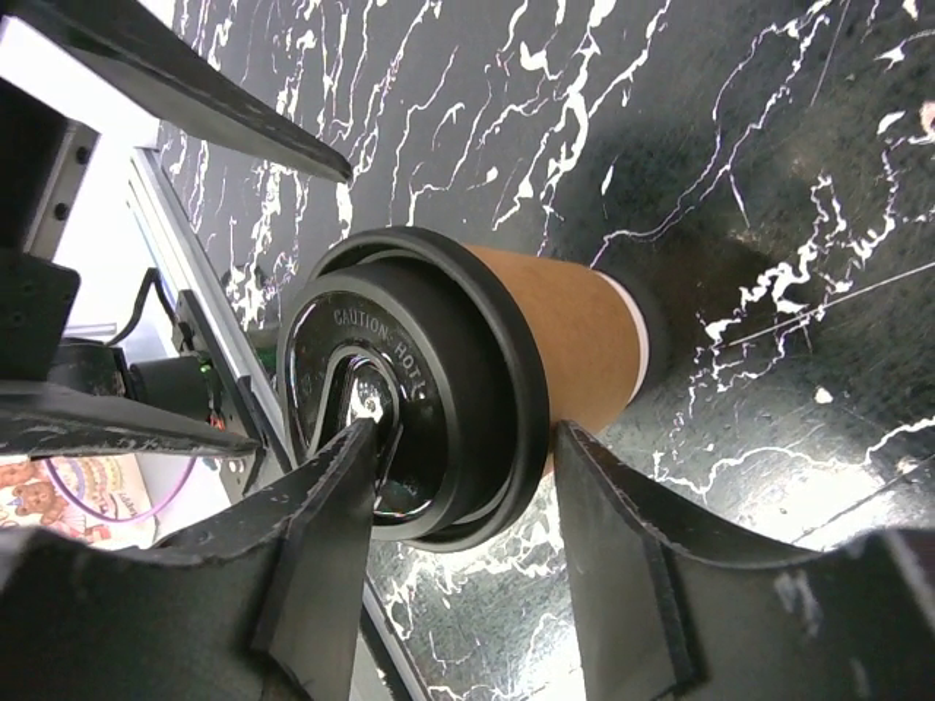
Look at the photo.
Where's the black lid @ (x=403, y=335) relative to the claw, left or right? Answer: Left
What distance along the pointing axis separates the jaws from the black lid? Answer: 0.7 cm
